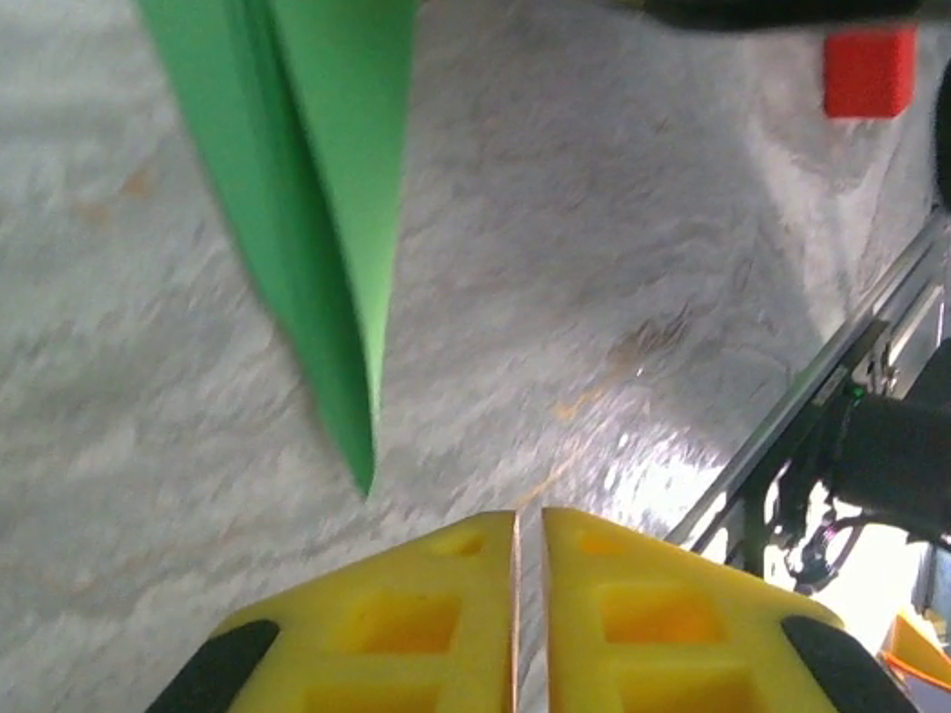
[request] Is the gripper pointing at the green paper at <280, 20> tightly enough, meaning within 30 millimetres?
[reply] No.
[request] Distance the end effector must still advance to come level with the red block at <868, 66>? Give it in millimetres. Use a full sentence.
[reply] Depth-wise, along the approach, the red block at <868, 66> lies in front of the fingers by 243 millimetres.
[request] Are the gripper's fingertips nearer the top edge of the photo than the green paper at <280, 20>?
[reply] No.
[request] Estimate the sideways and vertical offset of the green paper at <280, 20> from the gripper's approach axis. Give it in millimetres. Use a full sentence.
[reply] To center the green paper at <280, 20> on the tool axis, the gripper moves 40 millimetres to the left and 60 millimetres up.
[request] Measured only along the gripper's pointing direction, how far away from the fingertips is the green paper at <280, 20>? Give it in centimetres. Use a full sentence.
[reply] The forward offset of the green paper at <280, 20> from the gripper's fingertips along the gripper's pointing direction is 5.3 centimetres.
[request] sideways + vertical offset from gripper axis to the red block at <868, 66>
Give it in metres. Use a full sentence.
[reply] The sideways and vertical offset from the gripper's axis to the red block at <868, 66> is 0.145 metres to the right and 0.024 metres up.
